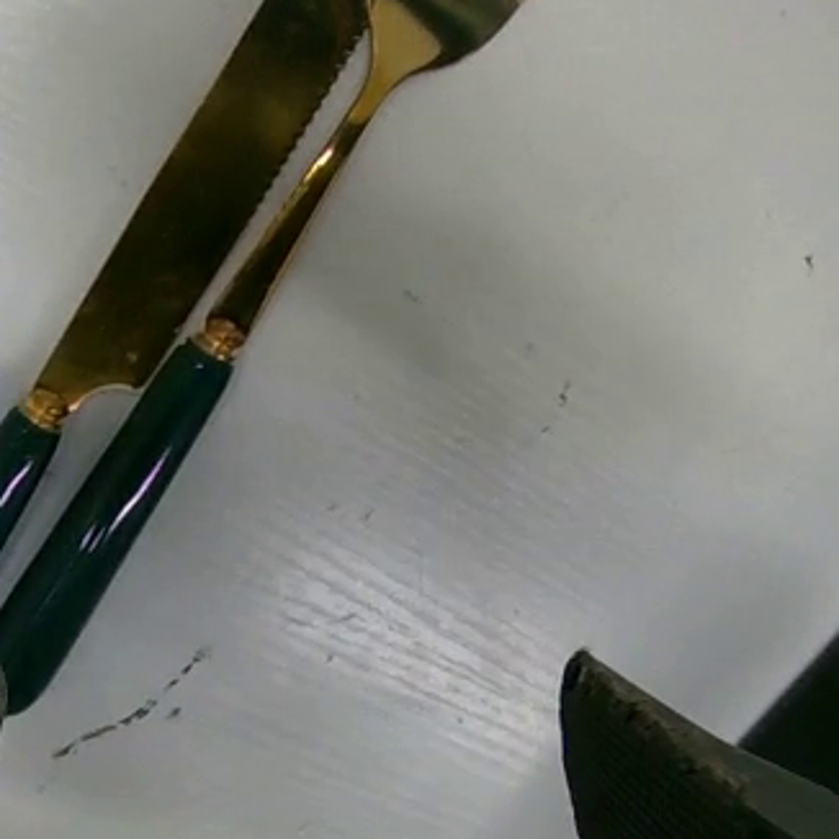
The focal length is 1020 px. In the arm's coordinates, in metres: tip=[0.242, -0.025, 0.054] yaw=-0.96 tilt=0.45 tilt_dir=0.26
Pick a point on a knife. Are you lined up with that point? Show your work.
Knife: at (274, 83)
Going straight down, the gripper lands at: (245, 538)
Offset right in the image ≈ 0.006 m
Offset up in the image ≈ 0.077 m
Image right, in the arm's axes = (cos(yaw), sin(yaw)) = (cos(-0.96), sin(-0.96)) = (0.574, -0.819)
Image up, in the arm's axes = (-sin(yaw), cos(yaw)) = (0.819, 0.574)
Move = offset right * image right + offset up * image up = 0.006 * (0.574, -0.819) + 0.077 * (0.819, 0.574) = (0.067, 0.039) m
Goal = tip + move = (0.242, -0.025) + (0.067, 0.039) = (0.309, 0.014) m
Length of the move = sqrt(0.067^2 + 0.039^2) = 0.078 m
Lined up (within 0.02 m)? 0.078 >= 0.02, so no
